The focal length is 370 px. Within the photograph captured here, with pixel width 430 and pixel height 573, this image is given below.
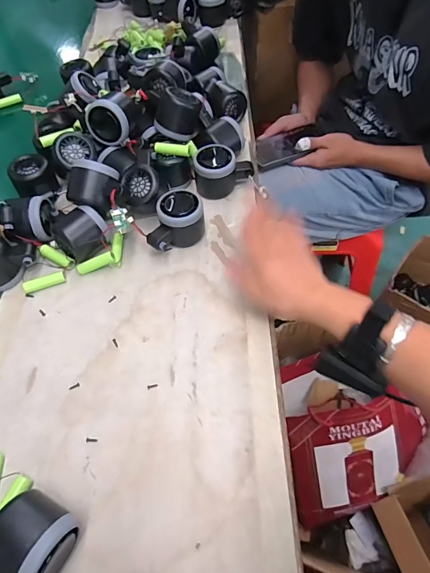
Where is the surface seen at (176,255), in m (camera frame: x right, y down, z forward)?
(-0.051, -0.041, 0.487)

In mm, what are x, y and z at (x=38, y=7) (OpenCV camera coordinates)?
(-540, -854, 1125)

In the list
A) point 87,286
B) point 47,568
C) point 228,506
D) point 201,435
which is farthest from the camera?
point 87,286

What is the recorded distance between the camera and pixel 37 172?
521 millimetres

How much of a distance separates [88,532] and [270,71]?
38.87 inches

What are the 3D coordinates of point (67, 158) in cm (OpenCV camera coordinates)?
(-19.9, -17.2, 49.6)

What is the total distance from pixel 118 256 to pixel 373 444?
0.625 metres

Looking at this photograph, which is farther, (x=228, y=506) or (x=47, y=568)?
(x=228, y=506)

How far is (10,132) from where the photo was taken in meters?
0.778

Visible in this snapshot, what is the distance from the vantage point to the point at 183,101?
51.3 cm

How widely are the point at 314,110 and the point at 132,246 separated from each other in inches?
21.25

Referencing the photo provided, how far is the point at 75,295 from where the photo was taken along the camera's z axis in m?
0.457

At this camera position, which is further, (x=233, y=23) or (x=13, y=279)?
(x=233, y=23)

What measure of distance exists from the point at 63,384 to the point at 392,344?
0.333 m

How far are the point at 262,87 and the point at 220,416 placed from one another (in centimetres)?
87.3

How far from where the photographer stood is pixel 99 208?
471 mm

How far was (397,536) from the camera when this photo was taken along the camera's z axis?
685 millimetres

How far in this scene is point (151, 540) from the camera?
31.2cm

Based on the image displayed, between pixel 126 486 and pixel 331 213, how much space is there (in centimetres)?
59.4

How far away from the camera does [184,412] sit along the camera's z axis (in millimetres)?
372

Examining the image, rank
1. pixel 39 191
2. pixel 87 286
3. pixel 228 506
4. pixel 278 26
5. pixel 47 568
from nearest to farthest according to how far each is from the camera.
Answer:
pixel 47 568 → pixel 228 506 → pixel 87 286 → pixel 39 191 → pixel 278 26

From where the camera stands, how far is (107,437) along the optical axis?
0.361 m

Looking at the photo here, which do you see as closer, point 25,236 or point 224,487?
point 224,487
